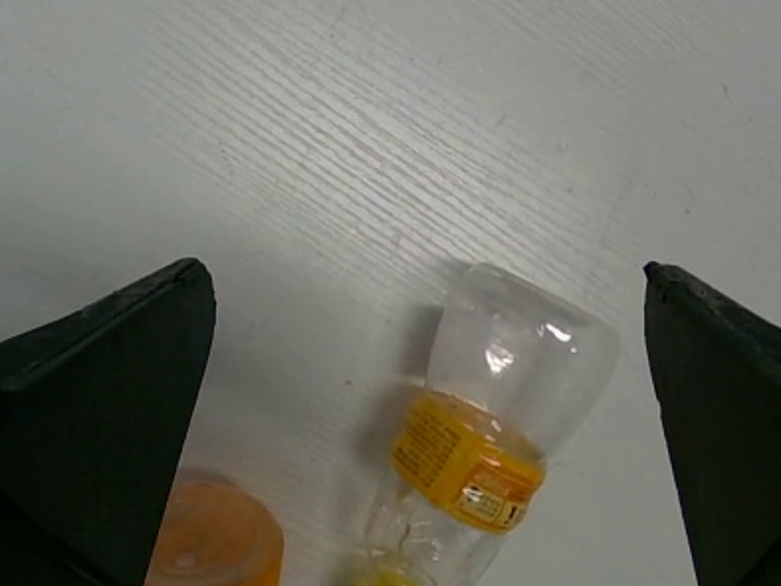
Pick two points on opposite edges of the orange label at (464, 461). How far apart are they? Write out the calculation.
Real size ≈ 5.1 cm
Edges: (405, 429), (530, 498)
Size in the image = √((530 − 405)² + (498 − 429)²) = 143 px
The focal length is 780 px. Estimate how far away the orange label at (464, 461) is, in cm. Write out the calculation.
Distance = focal length × real size / size in the image = 780 × 5.1 / 143 = 27.8 cm
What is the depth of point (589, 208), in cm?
34.3
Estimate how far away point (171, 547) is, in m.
0.244
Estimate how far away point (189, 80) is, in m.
0.299
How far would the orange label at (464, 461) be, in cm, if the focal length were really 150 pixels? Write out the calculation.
Distance = focal length × real size / size in the image = 150 × 5.1 / 143 = 5.3 cm
